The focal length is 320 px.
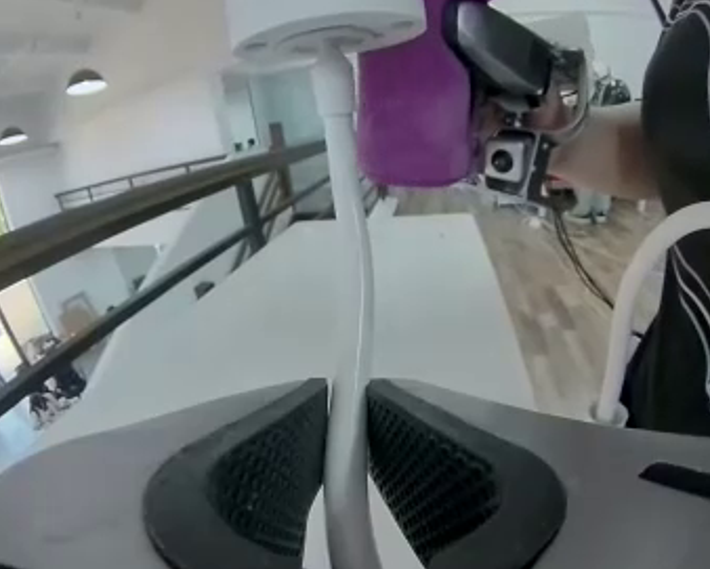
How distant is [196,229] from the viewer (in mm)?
2772

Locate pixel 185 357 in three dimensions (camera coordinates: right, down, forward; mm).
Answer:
(-295, 138, 525)

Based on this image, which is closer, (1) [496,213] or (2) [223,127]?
(1) [496,213]

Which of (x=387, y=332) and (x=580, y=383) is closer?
(x=387, y=332)

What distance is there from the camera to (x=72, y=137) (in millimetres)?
4887

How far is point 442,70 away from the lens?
0.388 feet

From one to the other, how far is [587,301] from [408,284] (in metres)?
1.821

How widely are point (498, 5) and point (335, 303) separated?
4138mm

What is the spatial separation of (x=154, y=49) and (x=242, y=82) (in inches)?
69.73

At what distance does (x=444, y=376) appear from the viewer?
0.424m

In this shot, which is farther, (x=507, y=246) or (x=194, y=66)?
(x=194, y=66)

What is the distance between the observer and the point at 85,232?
1.640ft

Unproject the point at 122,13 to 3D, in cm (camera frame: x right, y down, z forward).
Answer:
(-371.6, -412.3, 315.5)

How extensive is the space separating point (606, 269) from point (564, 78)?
8.523 feet

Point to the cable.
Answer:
[349,320]

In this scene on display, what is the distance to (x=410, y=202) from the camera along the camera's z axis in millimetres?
4347

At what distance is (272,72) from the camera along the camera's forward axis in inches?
204.97

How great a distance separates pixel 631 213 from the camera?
281.9 cm
